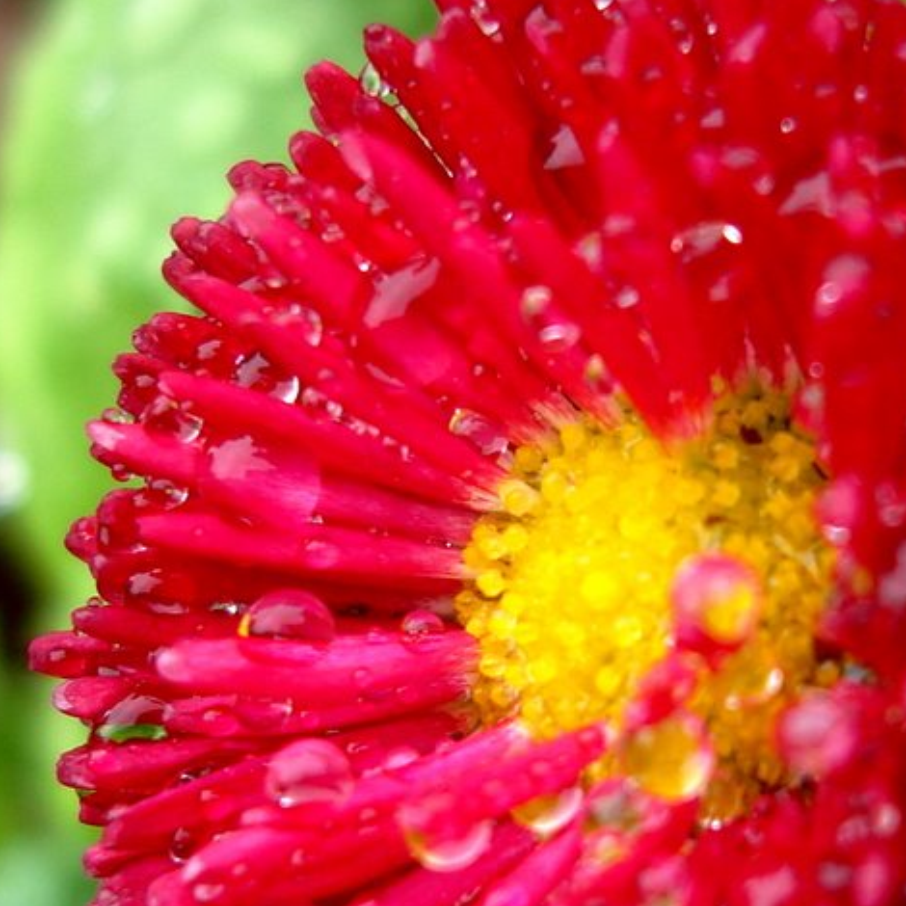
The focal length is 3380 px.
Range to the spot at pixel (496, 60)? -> Around 0.089 meters.
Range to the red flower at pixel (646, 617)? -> Around 0.089 meters.
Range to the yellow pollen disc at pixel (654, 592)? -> Around 0.089 meters.
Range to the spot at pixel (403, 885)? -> Around 0.088 meters.
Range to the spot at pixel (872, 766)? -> Around 0.081 meters.
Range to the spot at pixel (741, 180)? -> Around 0.085 meters.
